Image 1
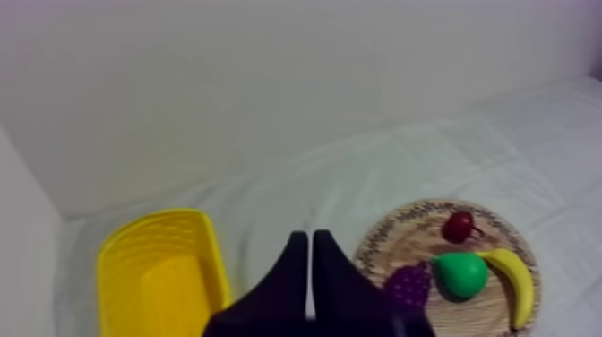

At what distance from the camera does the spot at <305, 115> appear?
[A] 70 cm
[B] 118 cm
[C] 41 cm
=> A
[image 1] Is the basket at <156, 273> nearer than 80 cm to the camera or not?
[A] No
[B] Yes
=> B
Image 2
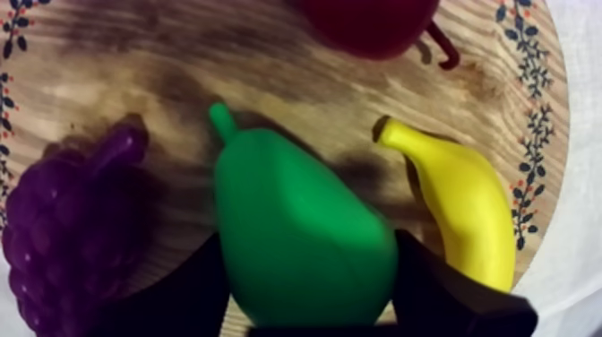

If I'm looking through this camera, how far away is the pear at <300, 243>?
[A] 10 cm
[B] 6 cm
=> A
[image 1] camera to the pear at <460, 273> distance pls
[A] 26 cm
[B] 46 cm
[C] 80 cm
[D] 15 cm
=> B
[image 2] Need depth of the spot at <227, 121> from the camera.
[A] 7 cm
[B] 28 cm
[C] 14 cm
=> C
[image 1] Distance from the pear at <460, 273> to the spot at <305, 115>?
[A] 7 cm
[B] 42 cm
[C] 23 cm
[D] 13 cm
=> B
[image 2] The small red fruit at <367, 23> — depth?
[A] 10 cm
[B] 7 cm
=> A
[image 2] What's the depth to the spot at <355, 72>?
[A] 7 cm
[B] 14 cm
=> B
